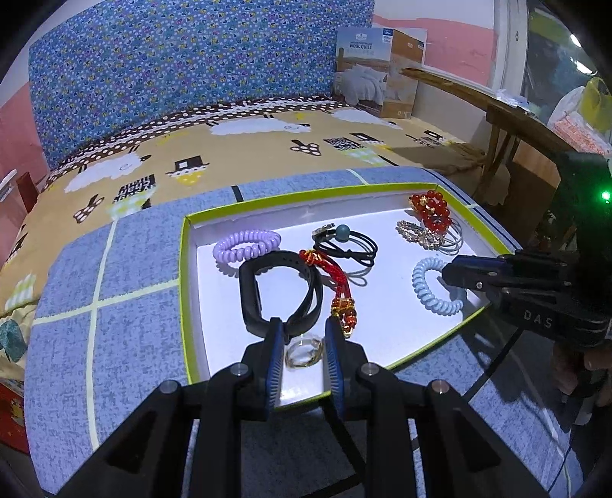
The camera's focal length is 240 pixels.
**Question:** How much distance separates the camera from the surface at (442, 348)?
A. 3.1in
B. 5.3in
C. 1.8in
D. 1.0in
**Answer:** B

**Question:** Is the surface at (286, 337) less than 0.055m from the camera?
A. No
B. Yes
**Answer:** A

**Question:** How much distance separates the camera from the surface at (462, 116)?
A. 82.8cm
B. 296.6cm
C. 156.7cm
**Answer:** A

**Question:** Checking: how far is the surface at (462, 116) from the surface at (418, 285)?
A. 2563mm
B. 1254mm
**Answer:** B

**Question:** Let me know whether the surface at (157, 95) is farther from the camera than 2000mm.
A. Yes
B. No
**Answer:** B

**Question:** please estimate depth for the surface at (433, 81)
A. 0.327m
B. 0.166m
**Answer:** A

